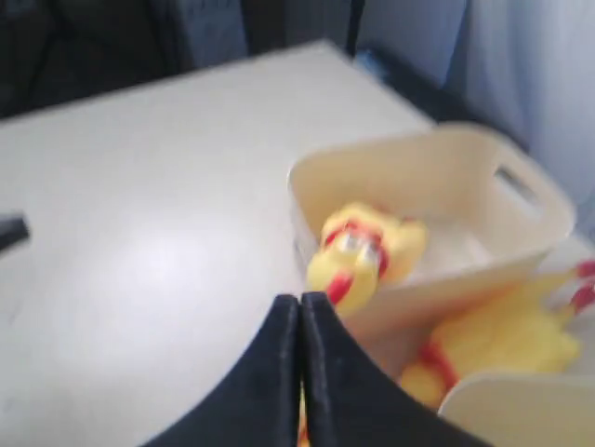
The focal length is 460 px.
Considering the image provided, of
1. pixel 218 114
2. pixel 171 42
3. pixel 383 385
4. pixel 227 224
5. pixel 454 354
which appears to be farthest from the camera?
pixel 171 42

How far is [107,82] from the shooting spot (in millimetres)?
1674

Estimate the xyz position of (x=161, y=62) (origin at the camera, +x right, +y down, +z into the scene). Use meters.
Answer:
(-0.519, -0.545, 1.773)

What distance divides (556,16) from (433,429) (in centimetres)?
78.3

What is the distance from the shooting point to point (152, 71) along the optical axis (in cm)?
174.9

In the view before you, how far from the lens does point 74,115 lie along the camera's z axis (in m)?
0.735

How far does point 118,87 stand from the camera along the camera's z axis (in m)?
1.705

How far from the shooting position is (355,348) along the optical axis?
0.289 feet

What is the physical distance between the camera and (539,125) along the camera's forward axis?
31.57 inches

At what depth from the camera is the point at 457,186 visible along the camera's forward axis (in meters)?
0.557

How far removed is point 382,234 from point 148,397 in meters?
0.273

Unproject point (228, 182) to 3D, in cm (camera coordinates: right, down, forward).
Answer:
(-9.5, -3.2, 63.9)

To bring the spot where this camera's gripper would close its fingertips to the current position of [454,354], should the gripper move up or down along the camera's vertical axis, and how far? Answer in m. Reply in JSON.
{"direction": "down", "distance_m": 0.106}

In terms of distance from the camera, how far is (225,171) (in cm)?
65.3

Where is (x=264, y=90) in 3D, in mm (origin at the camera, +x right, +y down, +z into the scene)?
(-55, -195, 786)

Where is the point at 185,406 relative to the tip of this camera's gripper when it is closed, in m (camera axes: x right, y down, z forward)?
(-0.106, 0.157, 0.317)

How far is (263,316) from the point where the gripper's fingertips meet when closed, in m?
0.393

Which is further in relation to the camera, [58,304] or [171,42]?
[171,42]

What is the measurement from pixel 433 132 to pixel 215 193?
0.295 m

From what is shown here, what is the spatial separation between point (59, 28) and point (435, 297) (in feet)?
4.494

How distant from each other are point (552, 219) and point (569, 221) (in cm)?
1.8

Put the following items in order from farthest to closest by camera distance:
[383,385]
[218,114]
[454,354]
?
[218,114]
[454,354]
[383,385]

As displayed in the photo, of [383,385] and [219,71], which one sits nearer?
[383,385]

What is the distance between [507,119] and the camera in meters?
0.893

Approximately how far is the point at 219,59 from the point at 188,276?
46.77 inches

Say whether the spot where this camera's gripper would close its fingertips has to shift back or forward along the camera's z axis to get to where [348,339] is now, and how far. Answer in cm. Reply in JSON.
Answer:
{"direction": "back", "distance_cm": 2.9}

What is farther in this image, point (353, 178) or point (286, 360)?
point (353, 178)
